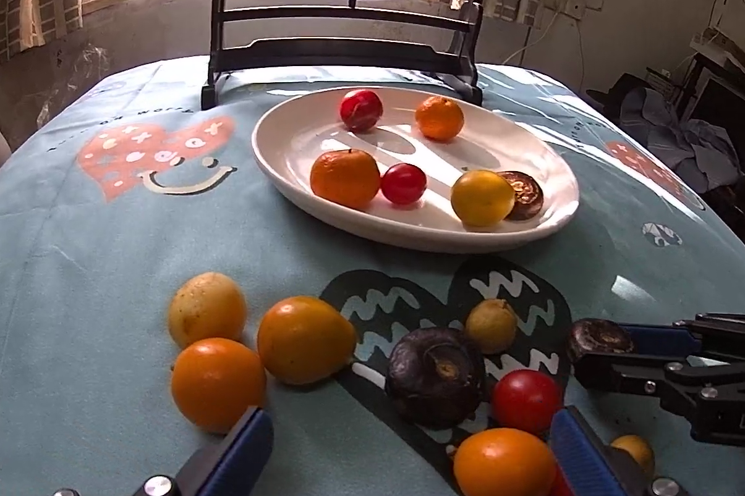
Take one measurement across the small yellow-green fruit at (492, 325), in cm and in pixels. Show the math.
Real span ≈ 2.7 cm
Endpoints: (475, 306), (511, 346)
Apparent span = √((511 - 475)² + (346 - 306)²) = 54 px
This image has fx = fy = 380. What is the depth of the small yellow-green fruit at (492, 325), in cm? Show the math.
Depth = focal length × real span / apparent span = 380 × 2.7 / 54 = 19.0 cm
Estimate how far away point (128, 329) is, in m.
0.153
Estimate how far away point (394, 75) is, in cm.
50.3
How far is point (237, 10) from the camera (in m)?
0.321
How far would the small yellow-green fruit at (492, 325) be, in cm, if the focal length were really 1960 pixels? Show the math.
Depth = focal length × real span / apparent span = 1960 × 2.7 / 54 = 98.0 cm
